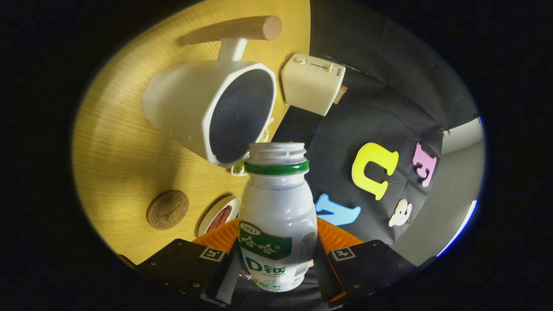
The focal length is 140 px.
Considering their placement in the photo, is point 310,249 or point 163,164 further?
point 163,164

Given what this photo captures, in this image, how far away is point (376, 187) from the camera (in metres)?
0.635

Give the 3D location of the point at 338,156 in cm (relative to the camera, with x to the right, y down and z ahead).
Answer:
(29.3, -2.6, 65.8)

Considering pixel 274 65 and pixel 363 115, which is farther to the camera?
pixel 363 115

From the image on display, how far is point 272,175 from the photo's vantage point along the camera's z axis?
0.073 metres

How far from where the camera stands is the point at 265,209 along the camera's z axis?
0.242 feet

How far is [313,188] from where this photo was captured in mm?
663

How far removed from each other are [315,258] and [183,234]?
1.168 feet

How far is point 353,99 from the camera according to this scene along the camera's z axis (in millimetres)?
659

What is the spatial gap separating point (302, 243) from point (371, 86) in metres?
1.027

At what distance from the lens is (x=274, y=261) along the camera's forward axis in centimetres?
7.2

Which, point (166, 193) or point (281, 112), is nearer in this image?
point (166, 193)

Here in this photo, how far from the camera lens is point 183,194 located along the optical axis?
0.213 m

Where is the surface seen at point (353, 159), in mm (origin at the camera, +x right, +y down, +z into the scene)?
(376, -12, 652)

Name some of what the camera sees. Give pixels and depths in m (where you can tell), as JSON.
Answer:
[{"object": "cream toaster", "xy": [312, 82], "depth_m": 0.301}, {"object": "wooden table", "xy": [117, 142]}, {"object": "round wooden coaster", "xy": [167, 210], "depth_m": 0.166}, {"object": "small white dish", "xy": [207, 217], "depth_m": 0.308}, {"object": "long wooden handle", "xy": [236, 29]}, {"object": "white cup", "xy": [203, 108], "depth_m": 0.066}]

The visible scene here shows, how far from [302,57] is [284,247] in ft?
1.542

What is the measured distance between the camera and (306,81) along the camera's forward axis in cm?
30.6

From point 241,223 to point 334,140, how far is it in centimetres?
67.4
